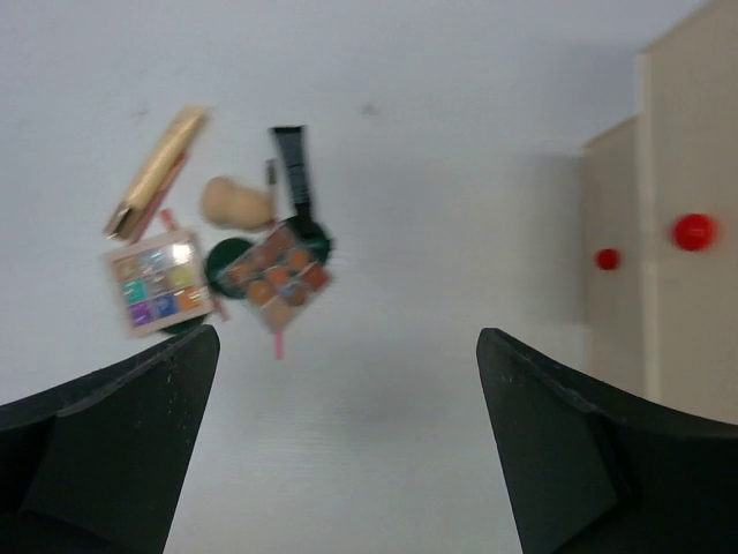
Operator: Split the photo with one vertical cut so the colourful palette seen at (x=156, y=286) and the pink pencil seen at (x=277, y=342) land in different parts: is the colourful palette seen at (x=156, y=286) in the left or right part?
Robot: Left
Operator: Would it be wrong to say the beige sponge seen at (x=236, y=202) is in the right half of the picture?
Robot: Yes
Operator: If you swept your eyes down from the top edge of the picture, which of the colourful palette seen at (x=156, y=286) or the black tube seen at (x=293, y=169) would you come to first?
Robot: The black tube
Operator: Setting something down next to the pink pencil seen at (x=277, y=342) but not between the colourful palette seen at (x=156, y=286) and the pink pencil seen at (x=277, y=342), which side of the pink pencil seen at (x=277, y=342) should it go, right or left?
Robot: Right
